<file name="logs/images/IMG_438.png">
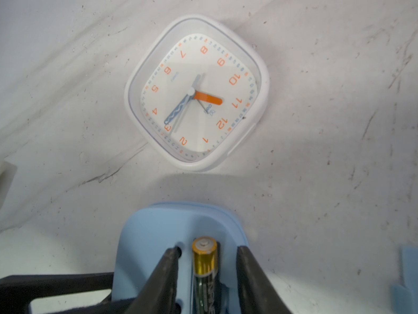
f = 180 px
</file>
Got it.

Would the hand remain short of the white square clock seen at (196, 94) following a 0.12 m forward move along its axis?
no

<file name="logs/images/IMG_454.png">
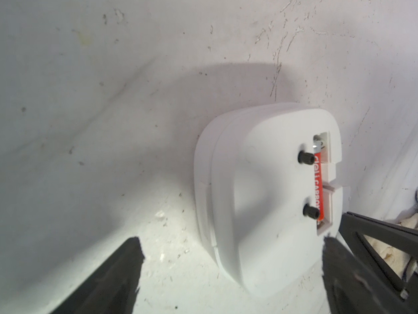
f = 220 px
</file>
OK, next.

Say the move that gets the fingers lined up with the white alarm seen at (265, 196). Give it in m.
0.015 m right; 0.010 m up

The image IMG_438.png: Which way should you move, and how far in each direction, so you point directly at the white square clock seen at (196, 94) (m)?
0.008 m left; 0.067 m up

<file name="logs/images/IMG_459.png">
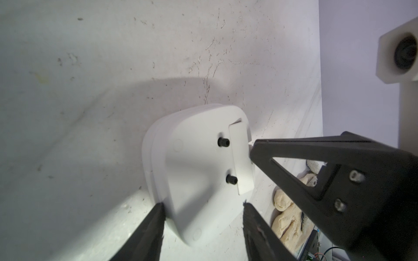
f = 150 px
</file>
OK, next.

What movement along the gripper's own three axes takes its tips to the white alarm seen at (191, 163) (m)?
0.009 m left; 0.027 m up; 0.012 m forward

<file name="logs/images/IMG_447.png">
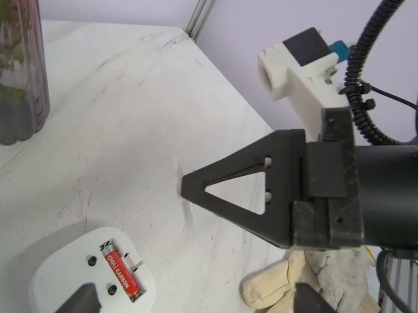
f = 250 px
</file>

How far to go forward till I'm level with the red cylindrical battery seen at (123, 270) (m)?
0.104 m

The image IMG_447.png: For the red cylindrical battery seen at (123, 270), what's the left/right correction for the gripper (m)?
0.071 m left

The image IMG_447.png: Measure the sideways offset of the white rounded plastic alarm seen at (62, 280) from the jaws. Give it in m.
0.112 m left

